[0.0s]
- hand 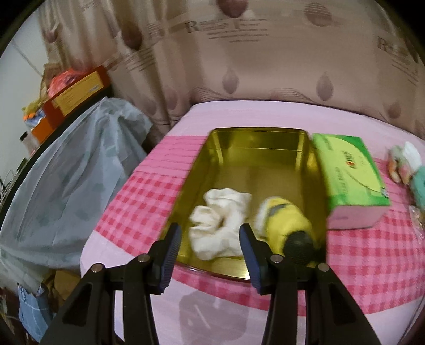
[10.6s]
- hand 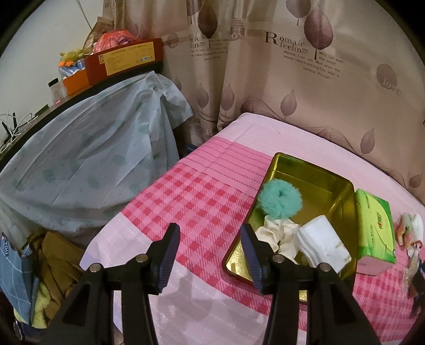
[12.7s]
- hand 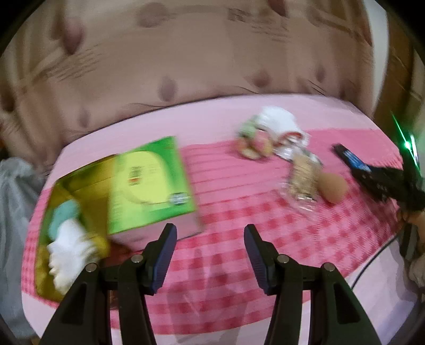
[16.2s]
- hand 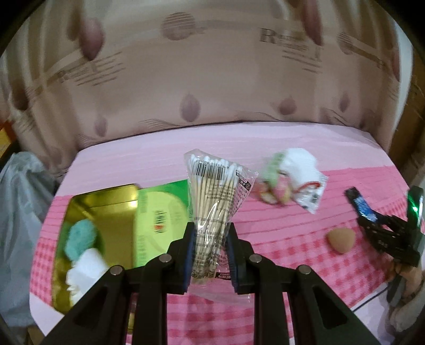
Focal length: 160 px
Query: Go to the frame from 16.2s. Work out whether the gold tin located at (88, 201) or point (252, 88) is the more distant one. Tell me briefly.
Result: Point (252, 88), I'd say.
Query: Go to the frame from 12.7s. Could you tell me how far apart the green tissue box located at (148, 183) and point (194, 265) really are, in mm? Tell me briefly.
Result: Somewhere around 106 mm.
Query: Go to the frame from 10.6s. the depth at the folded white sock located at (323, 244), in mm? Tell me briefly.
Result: Roughly 151 mm from the viewpoint.
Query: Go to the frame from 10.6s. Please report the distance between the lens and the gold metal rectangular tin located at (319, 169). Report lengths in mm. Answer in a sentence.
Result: I'd estimate 259 mm.
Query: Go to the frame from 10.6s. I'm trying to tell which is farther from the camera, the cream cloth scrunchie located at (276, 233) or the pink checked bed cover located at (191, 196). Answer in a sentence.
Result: The farther one is the pink checked bed cover.
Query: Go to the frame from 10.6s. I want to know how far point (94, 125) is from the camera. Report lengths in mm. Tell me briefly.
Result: About 476 mm from the camera.
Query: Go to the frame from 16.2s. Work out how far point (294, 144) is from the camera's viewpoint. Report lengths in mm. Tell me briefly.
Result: 373 mm, roughly.
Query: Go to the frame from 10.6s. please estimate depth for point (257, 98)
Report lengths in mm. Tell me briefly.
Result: 492 mm, roughly.
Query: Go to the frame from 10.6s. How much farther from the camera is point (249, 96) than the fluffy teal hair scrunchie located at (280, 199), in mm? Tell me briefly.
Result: Around 276 mm deeper.
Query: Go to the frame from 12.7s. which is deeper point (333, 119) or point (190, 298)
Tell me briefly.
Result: Point (333, 119).
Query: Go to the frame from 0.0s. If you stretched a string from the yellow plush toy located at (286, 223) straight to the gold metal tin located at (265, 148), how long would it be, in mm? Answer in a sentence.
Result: That's roughly 173 mm.
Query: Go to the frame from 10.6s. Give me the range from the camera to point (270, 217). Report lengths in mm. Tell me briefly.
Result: Somewhere near 220 mm.
